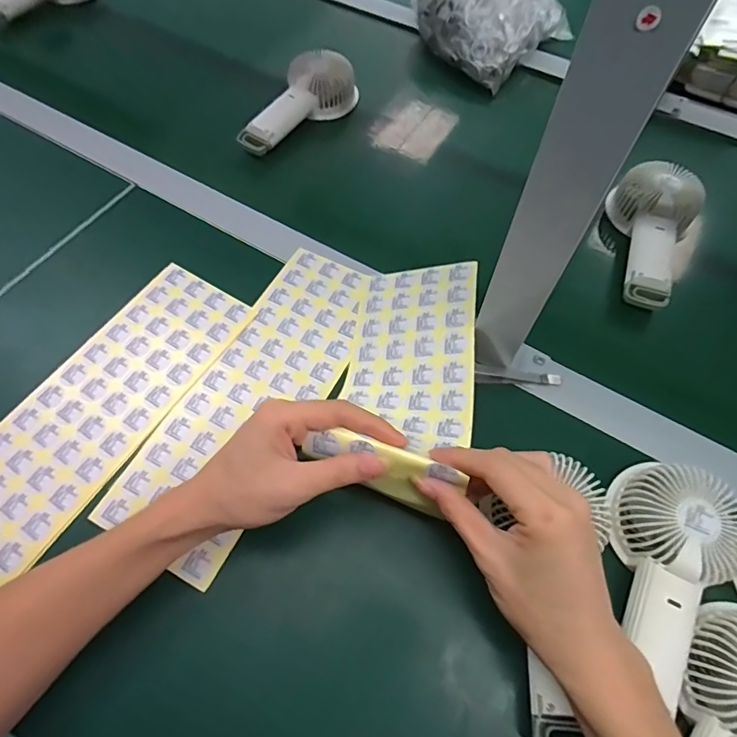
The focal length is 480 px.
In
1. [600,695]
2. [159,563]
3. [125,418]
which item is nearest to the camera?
[600,695]

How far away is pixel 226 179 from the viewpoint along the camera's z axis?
22.58 inches

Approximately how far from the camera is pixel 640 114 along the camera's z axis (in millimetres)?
206

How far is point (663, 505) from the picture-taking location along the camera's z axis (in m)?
0.33

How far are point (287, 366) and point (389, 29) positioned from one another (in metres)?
0.55

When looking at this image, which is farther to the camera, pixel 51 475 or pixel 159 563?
pixel 51 475

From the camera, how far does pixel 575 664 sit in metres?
0.25

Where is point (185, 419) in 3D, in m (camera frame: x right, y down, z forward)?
(-0.154, 0.043, 0.400)

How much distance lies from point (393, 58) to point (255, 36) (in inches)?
7.87

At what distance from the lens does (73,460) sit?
38.1 cm

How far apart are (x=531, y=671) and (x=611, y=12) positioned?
0.35m

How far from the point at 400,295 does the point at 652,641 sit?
0.32 metres

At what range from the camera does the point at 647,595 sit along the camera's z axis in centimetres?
31.4

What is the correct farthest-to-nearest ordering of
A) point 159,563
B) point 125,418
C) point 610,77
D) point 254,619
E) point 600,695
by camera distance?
point 125,418 → point 254,619 → point 159,563 → point 600,695 → point 610,77

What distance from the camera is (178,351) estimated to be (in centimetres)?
42.8

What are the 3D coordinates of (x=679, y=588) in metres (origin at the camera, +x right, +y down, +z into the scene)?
(0.204, 0.144, 0.311)

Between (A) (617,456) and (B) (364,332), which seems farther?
(B) (364,332)

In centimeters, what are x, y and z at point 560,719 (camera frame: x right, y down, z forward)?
(11.4, 20.8, 28.2)

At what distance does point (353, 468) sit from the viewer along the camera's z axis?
11.73 inches

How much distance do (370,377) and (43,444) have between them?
0.27 meters

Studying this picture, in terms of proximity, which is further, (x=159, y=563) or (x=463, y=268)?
(x=463, y=268)

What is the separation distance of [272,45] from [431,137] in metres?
0.29

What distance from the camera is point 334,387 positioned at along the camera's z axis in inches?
16.33
